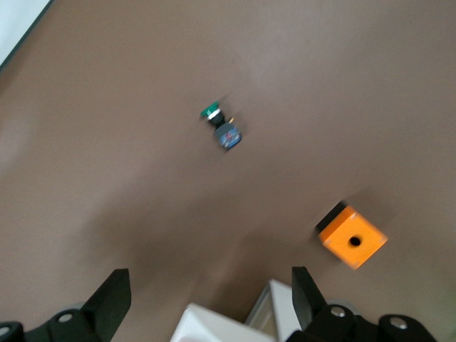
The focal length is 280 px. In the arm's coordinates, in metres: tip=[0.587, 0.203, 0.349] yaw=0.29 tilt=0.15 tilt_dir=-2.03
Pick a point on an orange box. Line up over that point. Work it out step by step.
Orange box: at (349, 235)
Where the gripper would land: (241, 161)
Gap right in the picture ≈ 0.183 m
Gap up in the picture ≈ -0.113 m
Picture right, in the arm's axes = (cos(yaw), sin(yaw)) = (cos(0.29), sin(0.29)) = (0.958, 0.286)
Picture up, in the arm's axes = (-sin(yaw), cos(yaw)) = (-0.286, 0.958)
Move = gap right * picture right + gap up * picture up = 0.183 * (0.958, 0.286) + (-0.113) * (-0.286, 0.958) = (0.208, -0.056) m
Goal = tip + move = (0.587, 0.203) + (0.208, -0.056) = (0.795, 0.147) m
Distance to move = sqrt(0.208^2 + (-0.056)^2) = 0.215 m
Lined up before moving (within 0.02 m)? 0.215 >= 0.02, so no
